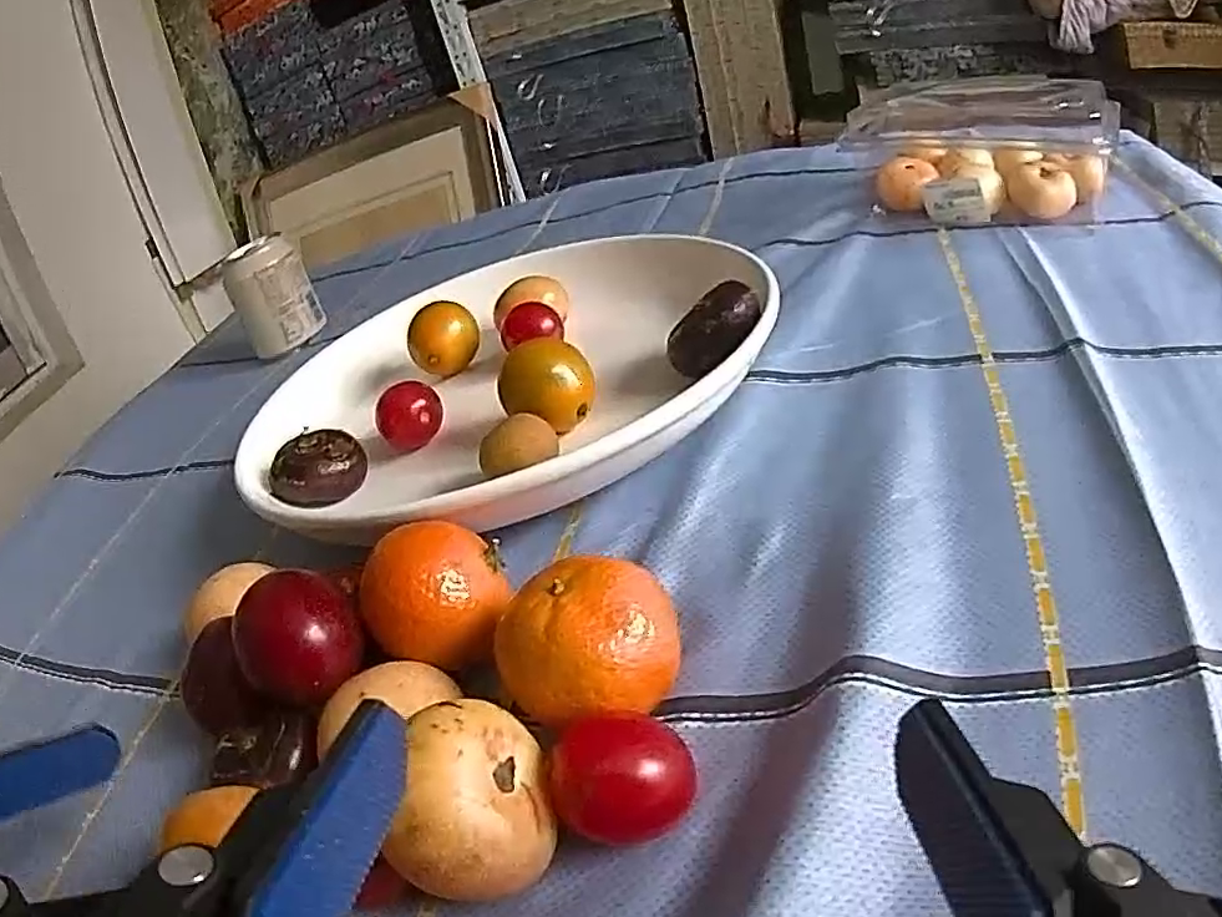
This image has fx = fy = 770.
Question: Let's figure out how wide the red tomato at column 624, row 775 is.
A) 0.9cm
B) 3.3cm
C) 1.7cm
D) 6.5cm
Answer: B

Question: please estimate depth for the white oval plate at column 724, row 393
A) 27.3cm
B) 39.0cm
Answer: A

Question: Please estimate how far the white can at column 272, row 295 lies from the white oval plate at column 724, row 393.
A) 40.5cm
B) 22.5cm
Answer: A

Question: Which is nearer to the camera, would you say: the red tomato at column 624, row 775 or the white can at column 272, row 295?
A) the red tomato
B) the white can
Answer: A

